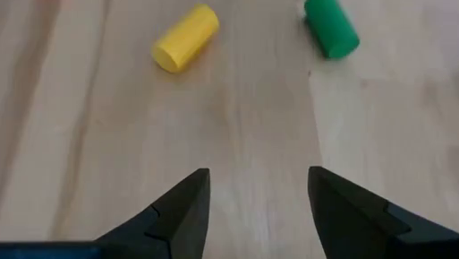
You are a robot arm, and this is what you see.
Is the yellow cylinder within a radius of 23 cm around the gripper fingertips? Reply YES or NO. YES
